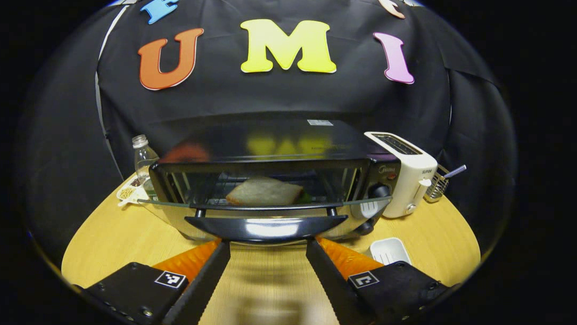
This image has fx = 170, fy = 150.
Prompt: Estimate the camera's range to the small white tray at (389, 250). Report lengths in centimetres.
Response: approx. 20.6 centimetres

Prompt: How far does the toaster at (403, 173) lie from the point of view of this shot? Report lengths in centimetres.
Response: approx. 25.2 centimetres

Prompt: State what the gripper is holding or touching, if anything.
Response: Apparently the oven door's handle

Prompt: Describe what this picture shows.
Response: A two-fingered gripper reaches toward the front of a black toaster oven on a wooden table, with a white toaster, a bottle and small white dishes nearby and colorful letters on a black cloth behind.

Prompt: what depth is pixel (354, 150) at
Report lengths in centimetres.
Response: approx. 19.6 centimetres

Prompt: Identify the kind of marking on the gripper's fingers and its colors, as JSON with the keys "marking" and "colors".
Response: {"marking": "square fiducial tag", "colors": ["black", "white"]}

